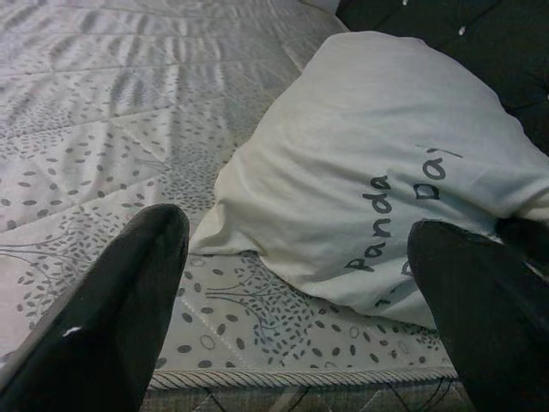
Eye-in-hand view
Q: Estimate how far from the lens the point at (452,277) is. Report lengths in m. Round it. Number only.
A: 0.08
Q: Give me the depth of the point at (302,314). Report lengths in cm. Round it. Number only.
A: 29
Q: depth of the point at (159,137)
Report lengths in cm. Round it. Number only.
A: 39
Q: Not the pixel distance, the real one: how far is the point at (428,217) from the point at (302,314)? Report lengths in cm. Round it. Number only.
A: 13
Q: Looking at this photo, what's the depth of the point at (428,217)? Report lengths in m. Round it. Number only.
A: 0.26
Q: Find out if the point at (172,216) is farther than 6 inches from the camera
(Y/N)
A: N
